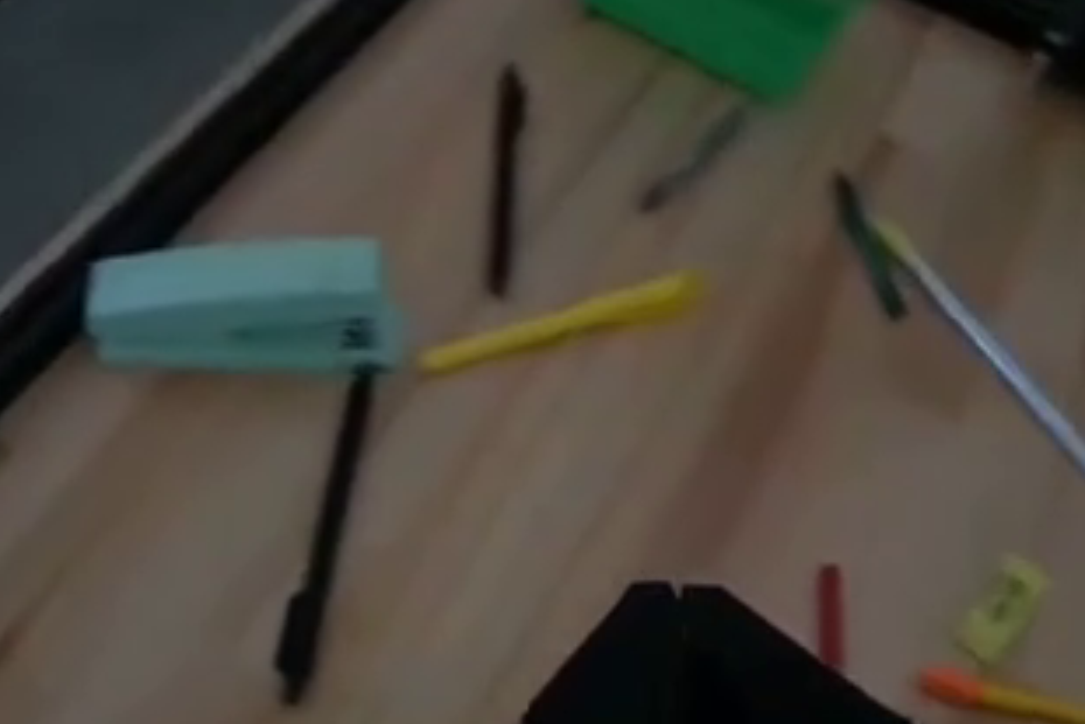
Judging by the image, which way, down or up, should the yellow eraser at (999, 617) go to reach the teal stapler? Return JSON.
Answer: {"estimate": "up"}
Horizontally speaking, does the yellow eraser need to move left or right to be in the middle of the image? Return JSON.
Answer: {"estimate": "left"}
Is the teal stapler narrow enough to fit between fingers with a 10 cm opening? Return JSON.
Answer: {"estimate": true}
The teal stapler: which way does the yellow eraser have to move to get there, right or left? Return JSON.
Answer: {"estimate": "left"}
